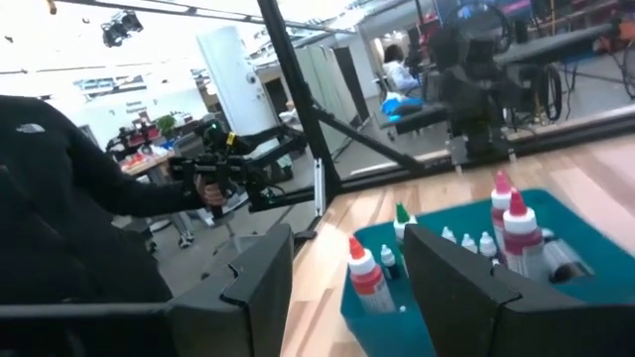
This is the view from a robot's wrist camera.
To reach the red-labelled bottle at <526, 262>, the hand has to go right.
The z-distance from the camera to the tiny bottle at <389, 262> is 43.0 centimeters.
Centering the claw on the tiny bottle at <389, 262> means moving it 8.2 centimeters to the right and 19.7 centimeters down.
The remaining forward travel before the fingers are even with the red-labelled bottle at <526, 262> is 16.9 centimeters.
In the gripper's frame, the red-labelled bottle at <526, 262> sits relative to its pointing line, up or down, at 12.8 centimeters down.
